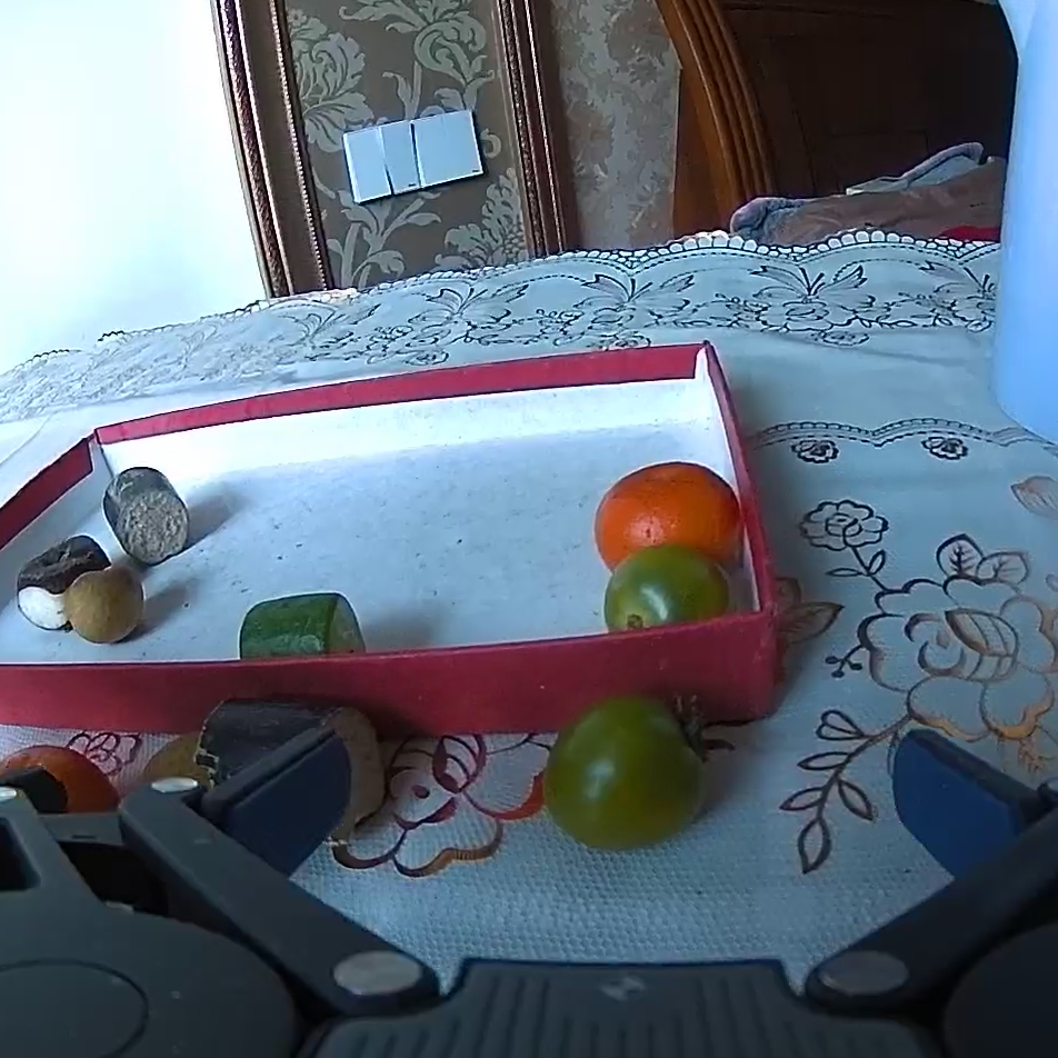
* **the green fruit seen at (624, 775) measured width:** 33 mm
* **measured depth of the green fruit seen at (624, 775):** 164 mm
